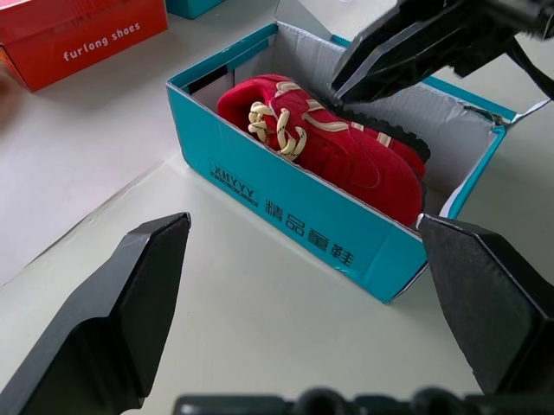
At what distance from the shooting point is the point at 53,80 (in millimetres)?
400

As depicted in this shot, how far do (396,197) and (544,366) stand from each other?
17.3cm

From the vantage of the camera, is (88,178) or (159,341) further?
(88,178)

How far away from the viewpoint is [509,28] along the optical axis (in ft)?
0.51

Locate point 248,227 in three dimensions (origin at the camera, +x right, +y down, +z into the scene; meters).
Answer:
(-0.023, 0.016, 0.288)

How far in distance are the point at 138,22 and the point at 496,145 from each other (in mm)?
439

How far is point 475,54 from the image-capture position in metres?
0.17

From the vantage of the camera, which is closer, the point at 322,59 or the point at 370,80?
the point at 370,80

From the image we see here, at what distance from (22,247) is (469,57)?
340 mm

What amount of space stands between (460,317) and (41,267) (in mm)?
293

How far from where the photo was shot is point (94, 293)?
6.5 cm

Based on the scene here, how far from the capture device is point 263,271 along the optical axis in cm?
26.5

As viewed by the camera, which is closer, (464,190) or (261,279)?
(464,190)

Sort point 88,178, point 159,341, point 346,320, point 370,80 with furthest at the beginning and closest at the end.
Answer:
point 88,178
point 346,320
point 370,80
point 159,341

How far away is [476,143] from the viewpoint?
257mm

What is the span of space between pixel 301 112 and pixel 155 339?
19.2cm

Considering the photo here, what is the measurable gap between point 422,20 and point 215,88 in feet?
0.59

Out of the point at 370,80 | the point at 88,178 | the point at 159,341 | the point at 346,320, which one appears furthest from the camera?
the point at 88,178

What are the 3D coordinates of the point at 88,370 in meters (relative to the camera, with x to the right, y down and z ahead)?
(-0.033, 0.029, 0.060)

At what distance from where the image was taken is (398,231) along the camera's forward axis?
0.620 feet

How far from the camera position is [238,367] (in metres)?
0.22

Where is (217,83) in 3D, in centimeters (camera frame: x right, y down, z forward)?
(-5.0, -10.8, 29.2)

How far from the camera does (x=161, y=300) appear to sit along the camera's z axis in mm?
79
